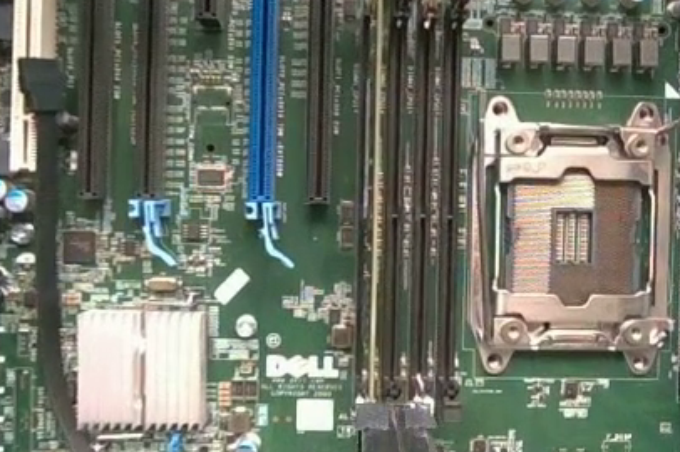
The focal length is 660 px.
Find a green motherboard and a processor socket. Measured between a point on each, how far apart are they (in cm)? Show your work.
Green motherboard: at (285, 370), depth ~ 24.6 cm
Processor socket: at (571, 198), depth ~ 24.7 cm
Difference in the image plane ~ 12.5 cm
Depth difference = 24.7 - 24.6 = 0.1 cm
Straight-line distance = sqrt(difference in the image plane**2 + depth difference**2) = sqrt(12.5**2 + 0.1**2) = 12.5 cm
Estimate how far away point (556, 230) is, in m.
0.247
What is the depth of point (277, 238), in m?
0.236
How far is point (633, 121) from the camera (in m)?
0.249
